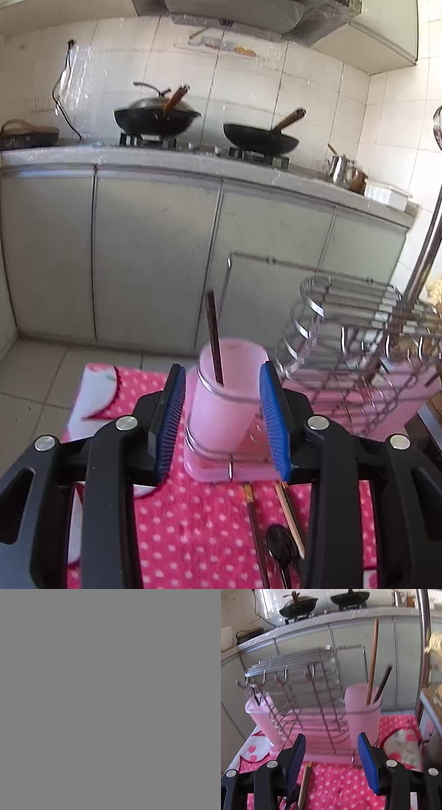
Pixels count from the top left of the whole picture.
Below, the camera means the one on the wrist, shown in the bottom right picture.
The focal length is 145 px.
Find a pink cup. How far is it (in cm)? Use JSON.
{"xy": [363, 715], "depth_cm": 20.7}
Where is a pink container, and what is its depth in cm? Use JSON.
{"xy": [261, 717], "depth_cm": 27.0}
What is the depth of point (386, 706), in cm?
107.0
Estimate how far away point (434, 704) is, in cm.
34.8
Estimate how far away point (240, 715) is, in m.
0.964
